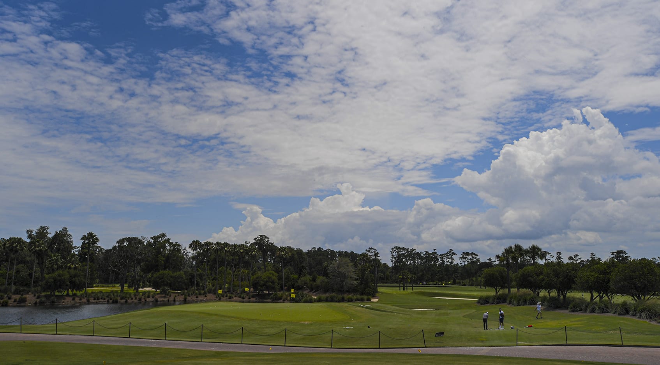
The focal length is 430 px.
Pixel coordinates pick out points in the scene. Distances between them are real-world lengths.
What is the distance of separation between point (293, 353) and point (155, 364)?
381 inches

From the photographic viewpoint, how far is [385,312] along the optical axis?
61.2m

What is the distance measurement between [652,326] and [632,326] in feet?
4.92

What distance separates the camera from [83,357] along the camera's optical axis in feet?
86.3

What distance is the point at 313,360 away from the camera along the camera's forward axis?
24.7 meters

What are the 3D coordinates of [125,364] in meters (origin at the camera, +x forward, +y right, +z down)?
(22.97, -10.98, 9.77)

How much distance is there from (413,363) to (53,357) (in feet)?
70.1

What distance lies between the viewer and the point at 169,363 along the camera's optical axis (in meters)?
23.9

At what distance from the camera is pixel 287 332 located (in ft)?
127

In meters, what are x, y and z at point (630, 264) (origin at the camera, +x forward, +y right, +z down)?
(52.38, 36.84, 10.05)

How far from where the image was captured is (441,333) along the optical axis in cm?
3509

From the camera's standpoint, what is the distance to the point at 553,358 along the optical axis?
2527cm

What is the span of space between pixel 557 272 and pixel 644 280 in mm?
15680

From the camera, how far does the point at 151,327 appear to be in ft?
137

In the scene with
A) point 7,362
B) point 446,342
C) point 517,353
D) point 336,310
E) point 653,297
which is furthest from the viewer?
point 653,297

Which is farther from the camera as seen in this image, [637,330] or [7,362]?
[637,330]

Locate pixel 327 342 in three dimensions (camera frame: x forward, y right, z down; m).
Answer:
(35.09, -0.18, 13.10)

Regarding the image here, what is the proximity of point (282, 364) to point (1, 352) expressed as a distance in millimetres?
17575

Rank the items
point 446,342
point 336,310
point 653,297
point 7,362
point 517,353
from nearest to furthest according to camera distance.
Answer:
point 7,362, point 517,353, point 446,342, point 336,310, point 653,297

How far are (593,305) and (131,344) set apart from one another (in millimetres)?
50417

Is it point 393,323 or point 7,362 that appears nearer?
point 7,362

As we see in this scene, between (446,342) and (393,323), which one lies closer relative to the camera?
(446,342)

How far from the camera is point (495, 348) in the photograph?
29.9m
